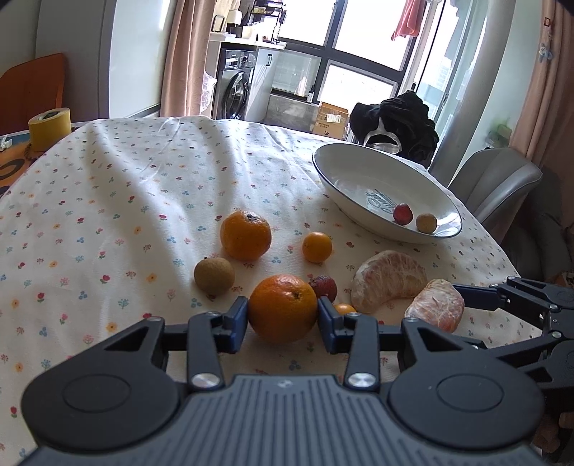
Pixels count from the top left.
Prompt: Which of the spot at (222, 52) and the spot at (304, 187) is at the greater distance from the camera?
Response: It would be the spot at (222, 52).

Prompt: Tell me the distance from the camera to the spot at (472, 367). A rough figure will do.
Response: Somewhere near 2 inches.

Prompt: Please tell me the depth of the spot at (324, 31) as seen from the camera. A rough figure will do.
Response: 81 inches.

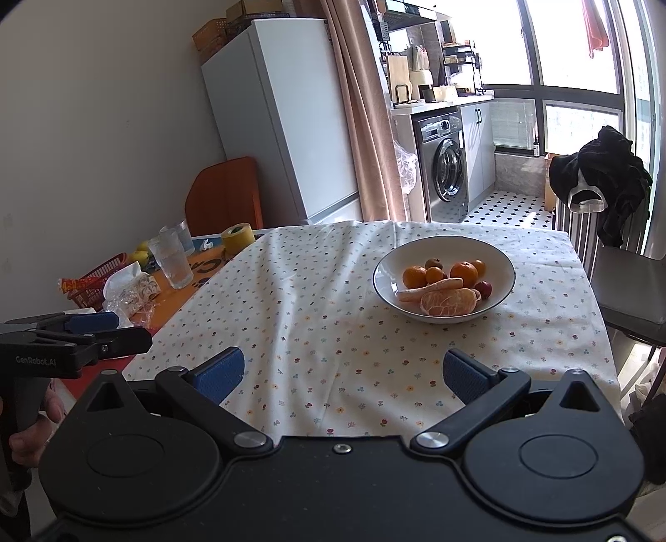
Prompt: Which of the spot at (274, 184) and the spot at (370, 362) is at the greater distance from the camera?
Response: It would be the spot at (274, 184).

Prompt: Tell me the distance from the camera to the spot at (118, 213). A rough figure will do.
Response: Somewhere near 44 inches.

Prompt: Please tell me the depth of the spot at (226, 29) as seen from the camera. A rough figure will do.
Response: 38 inches.

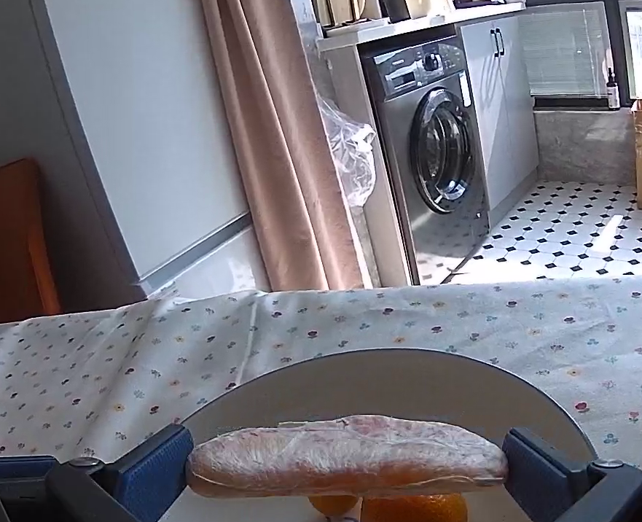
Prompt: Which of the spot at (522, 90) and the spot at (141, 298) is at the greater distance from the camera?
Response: It would be the spot at (522, 90).

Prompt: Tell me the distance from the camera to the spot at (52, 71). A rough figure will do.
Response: Somewhere near 35 inches.

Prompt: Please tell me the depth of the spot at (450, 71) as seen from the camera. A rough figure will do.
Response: 71 inches.

